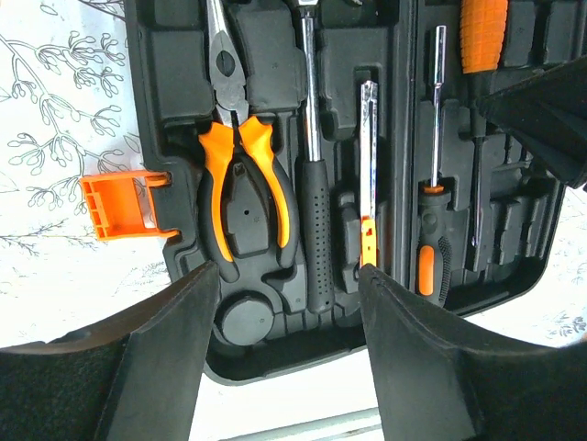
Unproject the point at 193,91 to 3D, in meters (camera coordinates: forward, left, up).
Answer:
(0.175, 0.050, 0.066)

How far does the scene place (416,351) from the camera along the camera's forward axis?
0.267ft

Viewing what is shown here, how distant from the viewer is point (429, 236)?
0.822ft

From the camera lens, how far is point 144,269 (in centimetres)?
21.8

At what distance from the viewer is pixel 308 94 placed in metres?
0.197

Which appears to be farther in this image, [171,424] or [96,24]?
[96,24]

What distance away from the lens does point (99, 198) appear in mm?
190

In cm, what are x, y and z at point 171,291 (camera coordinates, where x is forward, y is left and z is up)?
(10.7, 3.8, -2.0)

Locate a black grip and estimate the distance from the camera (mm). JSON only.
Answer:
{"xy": [316, 211], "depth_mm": 221}

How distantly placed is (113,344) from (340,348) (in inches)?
8.33

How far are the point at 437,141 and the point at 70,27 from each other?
0.217 m

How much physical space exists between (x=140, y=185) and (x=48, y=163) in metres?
0.046

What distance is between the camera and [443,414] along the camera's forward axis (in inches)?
2.71

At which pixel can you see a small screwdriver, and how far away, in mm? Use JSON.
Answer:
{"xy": [431, 230], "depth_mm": 249}

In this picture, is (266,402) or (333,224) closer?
(333,224)

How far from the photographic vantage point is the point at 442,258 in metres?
0.255

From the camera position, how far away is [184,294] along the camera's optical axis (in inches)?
4.16

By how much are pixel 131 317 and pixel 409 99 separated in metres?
0.192

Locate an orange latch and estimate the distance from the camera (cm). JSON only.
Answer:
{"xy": [117, 205], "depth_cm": 19.8}

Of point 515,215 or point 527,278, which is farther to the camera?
point 527,278
